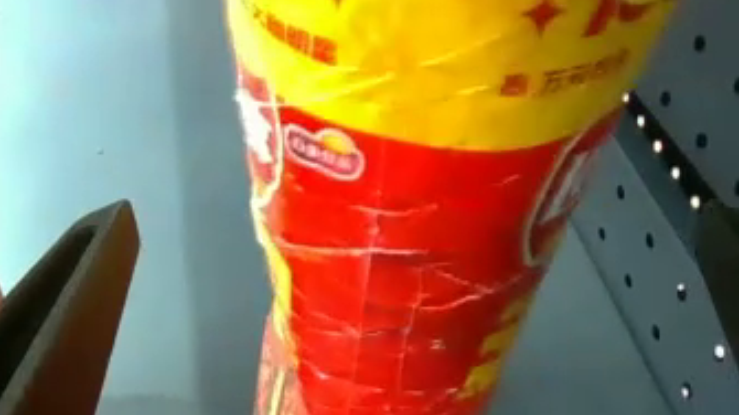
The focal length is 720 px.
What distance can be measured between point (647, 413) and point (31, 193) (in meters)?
0.269

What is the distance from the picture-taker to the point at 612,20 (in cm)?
8.2

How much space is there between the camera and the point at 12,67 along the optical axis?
1.196ft

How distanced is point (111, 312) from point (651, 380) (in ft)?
0.746

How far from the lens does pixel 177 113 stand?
0.359 metres

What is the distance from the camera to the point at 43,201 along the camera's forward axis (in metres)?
0.309

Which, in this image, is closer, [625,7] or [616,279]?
[625,7]

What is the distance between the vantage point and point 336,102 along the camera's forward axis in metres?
0.088

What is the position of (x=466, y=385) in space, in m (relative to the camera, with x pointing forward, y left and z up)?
(0.139, -0.019, -0.035)

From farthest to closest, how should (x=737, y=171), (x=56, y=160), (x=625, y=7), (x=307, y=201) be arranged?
1. (x=56, y=160)
2. (x=737, y=171)
3. (x=307, y=201)
4. (x=625, y=7)

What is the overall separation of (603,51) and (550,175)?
0.020 m

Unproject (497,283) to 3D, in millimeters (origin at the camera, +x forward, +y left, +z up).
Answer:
(115, -20, -12)

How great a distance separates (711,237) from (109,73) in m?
0.328

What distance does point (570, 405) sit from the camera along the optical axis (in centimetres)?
27.0

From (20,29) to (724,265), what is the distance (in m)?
0.379

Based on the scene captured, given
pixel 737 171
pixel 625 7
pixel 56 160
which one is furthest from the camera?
pixel 56 160

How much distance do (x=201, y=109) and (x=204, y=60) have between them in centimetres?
4.1

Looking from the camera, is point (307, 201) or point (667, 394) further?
point (667, 394)

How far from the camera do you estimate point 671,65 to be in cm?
28.3

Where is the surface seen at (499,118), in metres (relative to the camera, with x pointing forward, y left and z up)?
(0.088, -0.016, 0.011)

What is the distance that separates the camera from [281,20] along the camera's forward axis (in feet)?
0.275

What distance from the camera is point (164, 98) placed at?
365 mm

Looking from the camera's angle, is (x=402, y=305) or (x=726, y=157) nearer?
(x=402, y=305)
